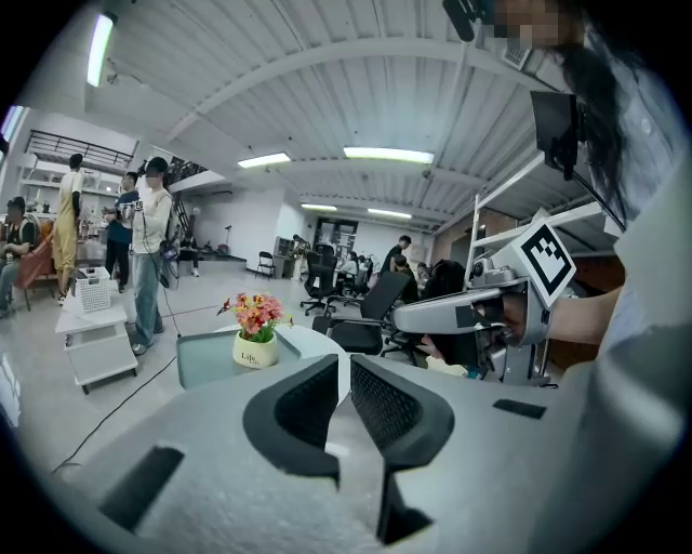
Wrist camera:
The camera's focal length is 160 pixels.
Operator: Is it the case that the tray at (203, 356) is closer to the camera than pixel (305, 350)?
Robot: yep
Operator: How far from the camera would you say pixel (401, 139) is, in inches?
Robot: 75.9 in
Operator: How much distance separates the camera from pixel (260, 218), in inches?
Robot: 188.6 in
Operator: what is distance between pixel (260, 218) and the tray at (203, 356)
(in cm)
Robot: 547.9 cm
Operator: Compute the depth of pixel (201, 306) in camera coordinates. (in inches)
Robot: 73.3 in
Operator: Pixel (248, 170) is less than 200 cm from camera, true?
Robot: nope
